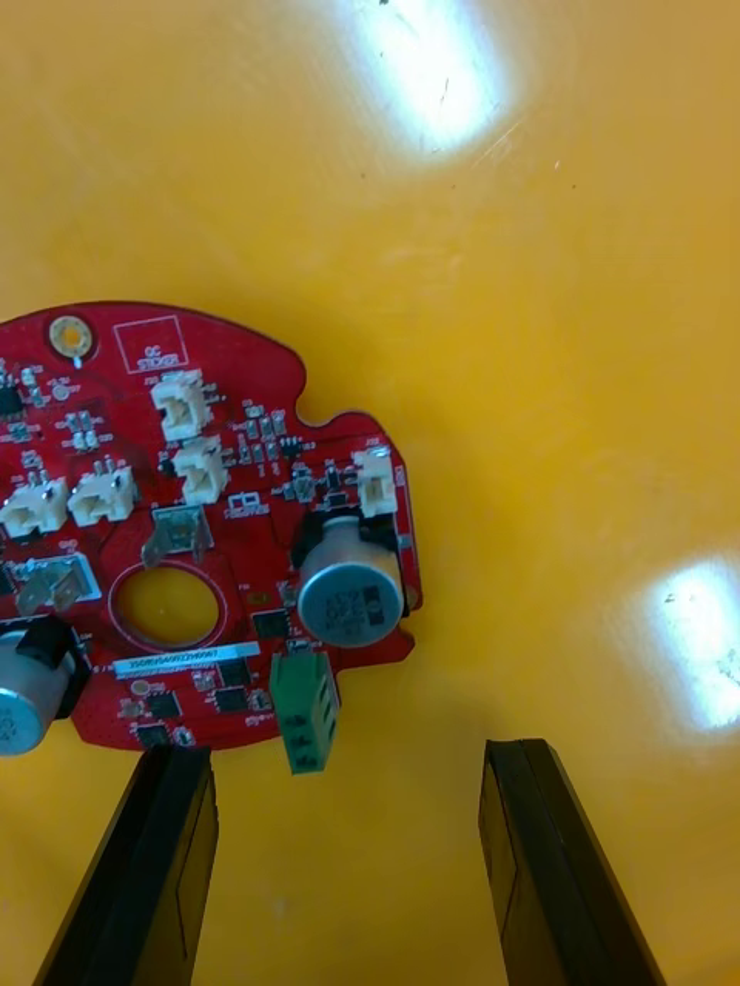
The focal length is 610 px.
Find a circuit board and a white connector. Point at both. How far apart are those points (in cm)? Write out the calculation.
Circuit board: pixel (108, 447), depth: about 9.5 cm
White connector: pixel (181, 402), depth: about 8.7 cm
Difference across the image: about 1.5 cm
Depth difference = 9.5 - 8.7 = 0.8 cm
Straight-line distance = sqrt(difference across the image^2 + depth difference^2) = sqrt(1.5^2 + 0.8^2) = 1.7 cm
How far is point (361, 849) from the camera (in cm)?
13.6
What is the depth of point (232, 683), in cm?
11.7
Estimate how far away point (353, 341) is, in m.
0.10
